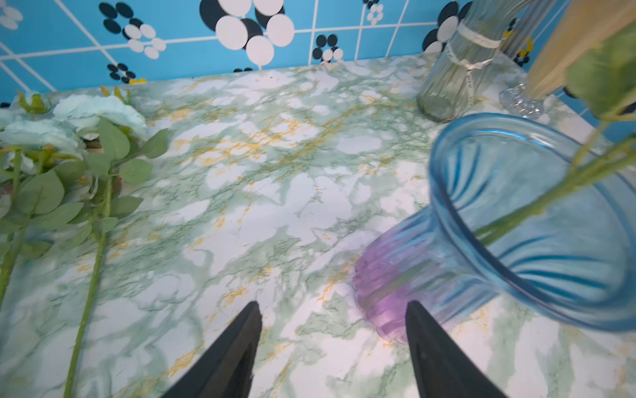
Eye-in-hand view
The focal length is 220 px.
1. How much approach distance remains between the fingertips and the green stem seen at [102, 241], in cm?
Looks like 15.2 cm.
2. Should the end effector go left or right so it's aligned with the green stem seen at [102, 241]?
Left, no doubt.
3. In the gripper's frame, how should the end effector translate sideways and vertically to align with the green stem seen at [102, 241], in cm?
The gripper should go 27.6 cm to the left and 9.0 cm down.
